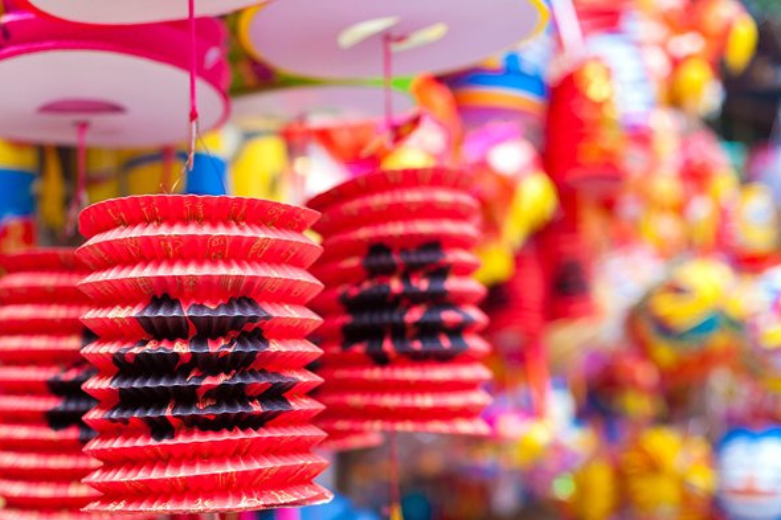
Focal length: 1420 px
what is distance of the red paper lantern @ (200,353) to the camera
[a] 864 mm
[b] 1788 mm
a
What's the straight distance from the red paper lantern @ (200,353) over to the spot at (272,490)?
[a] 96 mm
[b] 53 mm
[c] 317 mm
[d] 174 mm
a
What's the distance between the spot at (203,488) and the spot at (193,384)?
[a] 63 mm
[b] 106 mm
a
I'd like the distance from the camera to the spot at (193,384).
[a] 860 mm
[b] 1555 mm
a
